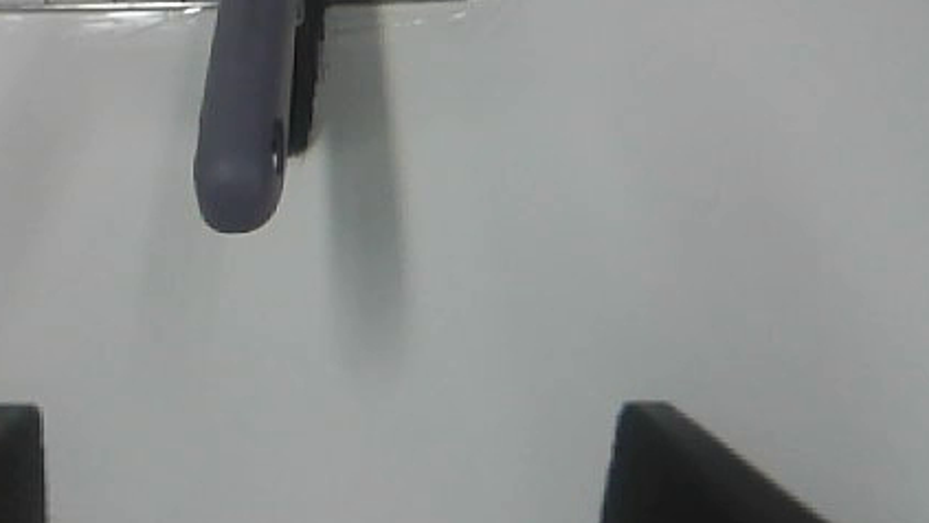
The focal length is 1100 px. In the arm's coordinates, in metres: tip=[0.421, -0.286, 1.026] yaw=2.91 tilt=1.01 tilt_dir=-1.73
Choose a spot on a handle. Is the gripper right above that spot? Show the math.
Handle: at (240, 161)
Where the gripper would land: below the image
Error right in the image ~ -0.037 m
Error up in the image ~ 0.163 m
Image right, in the arm's axes = (cos(yaw), sin(yaw)) = (cos(2.91), sin(2.91)) = (-0.973, 0.230)
Image up, in the arm's axes = (-sin(yaw), cos(yaw)) = (-0.230, -0.973)
Move = error right * image right + error up * image up = -0.037 * (-0.973, 0.230) + 0.163 * (-0.230, -0.973) = (-0.001, -0.167) m
Goal = tip + move = (0.421, -0.286) + (-0.001, -0.167) = (0.420, -0.453) m
Distance to move = sqrt((-0.001)**2 + (-0.167)**2) = 0.167 m
Lined up (within 0.02 m)? 0.167 >= 0.02, so no
